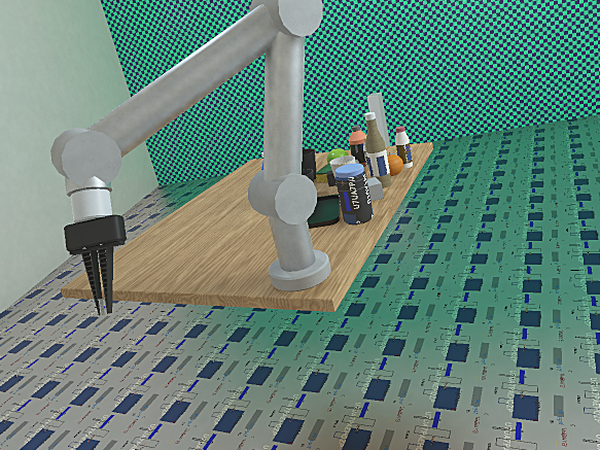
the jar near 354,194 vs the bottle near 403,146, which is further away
the bottle
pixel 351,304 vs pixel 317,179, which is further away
pixel 351,304
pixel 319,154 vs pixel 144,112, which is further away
pixel 319,154
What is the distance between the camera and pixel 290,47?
102 cm
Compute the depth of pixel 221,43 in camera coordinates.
99 cm
